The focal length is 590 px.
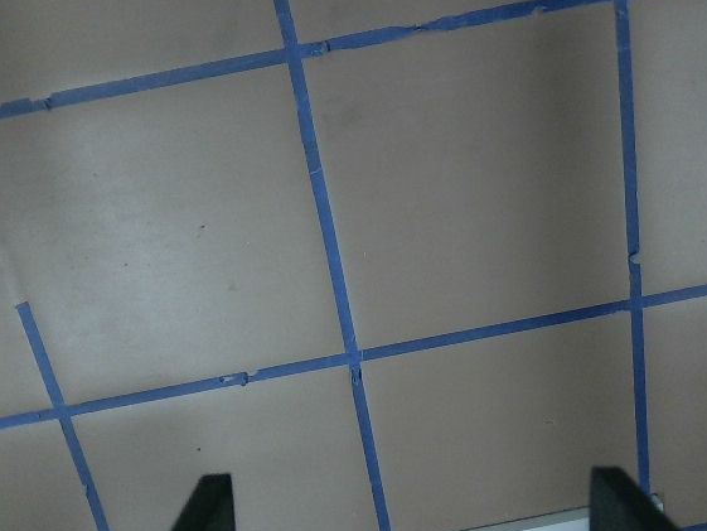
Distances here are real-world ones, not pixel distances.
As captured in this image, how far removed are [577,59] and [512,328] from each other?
213 mm

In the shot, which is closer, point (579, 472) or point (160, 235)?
point (160, 235)

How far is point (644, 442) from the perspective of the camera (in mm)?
517

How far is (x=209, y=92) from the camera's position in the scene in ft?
1.402

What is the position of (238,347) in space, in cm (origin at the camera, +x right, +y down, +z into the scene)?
(-9.4, 6.7, 48.1)

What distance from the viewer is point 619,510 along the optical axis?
126 millimetres

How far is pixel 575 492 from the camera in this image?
52.9 centimetres

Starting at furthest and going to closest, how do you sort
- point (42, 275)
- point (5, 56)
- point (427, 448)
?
point (427, 448) > point (42, 275) > point (5, 56)

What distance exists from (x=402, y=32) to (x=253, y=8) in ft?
0.347

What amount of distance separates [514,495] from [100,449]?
1.205ft

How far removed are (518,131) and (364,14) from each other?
0.141 meters

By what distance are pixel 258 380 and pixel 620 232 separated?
1.041ft

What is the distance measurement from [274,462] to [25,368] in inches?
8.58

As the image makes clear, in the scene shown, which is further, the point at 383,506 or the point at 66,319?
the point at 383,506

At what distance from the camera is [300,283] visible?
1.534 ft

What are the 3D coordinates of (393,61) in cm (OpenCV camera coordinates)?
(2.9, -14.8, 42.5)

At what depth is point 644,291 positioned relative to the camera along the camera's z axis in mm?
479

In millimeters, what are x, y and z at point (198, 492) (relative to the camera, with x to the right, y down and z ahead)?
(-35, 52, 134)

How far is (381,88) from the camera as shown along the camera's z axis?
430 mm

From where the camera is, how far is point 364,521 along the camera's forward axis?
20.88 inches

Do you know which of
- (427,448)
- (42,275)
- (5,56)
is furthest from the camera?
(427,448)

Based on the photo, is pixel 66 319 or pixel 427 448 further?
pixel 427 448

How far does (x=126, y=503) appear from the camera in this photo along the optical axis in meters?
0.517
